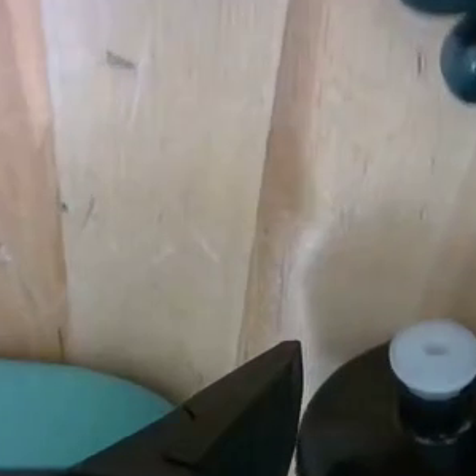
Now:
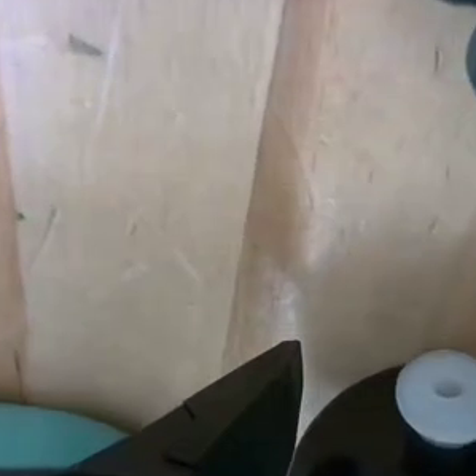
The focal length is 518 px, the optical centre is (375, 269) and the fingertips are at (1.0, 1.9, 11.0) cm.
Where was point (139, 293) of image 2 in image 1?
[165, 274]
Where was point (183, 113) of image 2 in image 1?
[203, 115]
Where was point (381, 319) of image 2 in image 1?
[379, 293]
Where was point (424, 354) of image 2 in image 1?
[418, 323]
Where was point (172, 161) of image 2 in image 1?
[193, 157]
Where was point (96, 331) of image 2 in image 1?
[128, 307]
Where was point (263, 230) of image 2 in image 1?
[272, 215]
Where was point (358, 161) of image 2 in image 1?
[354, 152]
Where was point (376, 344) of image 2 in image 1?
[376, 317]
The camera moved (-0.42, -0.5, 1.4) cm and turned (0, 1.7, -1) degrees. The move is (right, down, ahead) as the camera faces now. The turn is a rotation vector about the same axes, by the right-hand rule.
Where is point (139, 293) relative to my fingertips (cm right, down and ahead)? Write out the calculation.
In image 1: (165, 274)
Lens distortion: small
Corrected for the turn = (165, 274) rotated by (0, -1.7, 1) degrees = (147, 270)
Shift in y = 270 - 293 = -23 px
Pixels from centre = 270 - 269 = 1 px
Depth = (focal length * move down - pixels from centre * move ahead) / shift = (518 * (-0.5) - 1 * 1.4) / (-23) = (-259 - 1.4) / (-23) = -260.4 / (-23) = 11.3 cm
Right of the camera = (x - centre x) * depth / focal length = (139 - 375) * 11.3 / 518 = -5.1 cm
Down from the camera = (y - centre y) * depth / focal length = (293 - 269) * 11.3 / 518 = 0.5 cm
From the fingertips = (right, down, depth) - fingertips = (-5.1, 0.5, 11.3) - (1.0, 1.9, 11.0) = (-6.1, -1.4, 0.3) cm
Would the fingertips close on that exact spot? no
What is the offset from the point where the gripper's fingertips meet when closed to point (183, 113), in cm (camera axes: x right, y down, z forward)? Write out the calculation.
In image 1: (203, 115)
Lens distortion: small
Corrected for the turn = (203, 115) rotated by (0, -1.7, 1) degrees = (189, 110)
Shift in x = 189 - 183 = 6 px, too small to triangulate
Depth: about 9.0 cm
Right of the camera = (x - centre x) * depth / focal length = (183 - 375) * 9.0 / 518 = -3.3 cm
Down from the camera = (y - centre y) * depth / focal length = (113 - 269) * 9.0 / 518 = -2.7 cm
From the fingertips = (right, down, depth) - fingertips = (-3.3, -2.7, 9.0) - (1.0, 1.9, 11.0) = (-4.3, -4.6, -2.0) cm
Would the fingertips close on that exact spot? no
